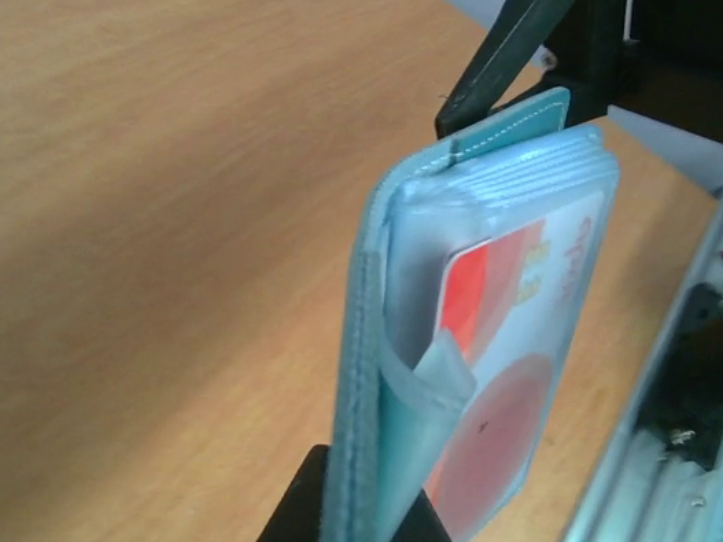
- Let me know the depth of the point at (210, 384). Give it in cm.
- Roughly 35.8 centimeters
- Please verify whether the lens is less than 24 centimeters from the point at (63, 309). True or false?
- False
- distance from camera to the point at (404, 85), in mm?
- Roughly 594 millimeters
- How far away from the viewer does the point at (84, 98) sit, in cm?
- Roughly 45.4 centimeters
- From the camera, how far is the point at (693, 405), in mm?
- Roughly 452 millimeters
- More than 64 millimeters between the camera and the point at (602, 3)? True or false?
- True
